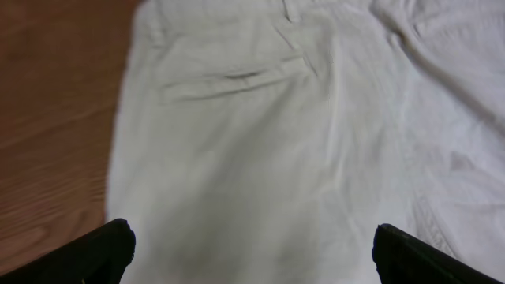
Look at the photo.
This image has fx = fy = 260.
The Euclidean distance from the gripper fingertips to the cloth @ 311,125 is 17.1 centimeters.
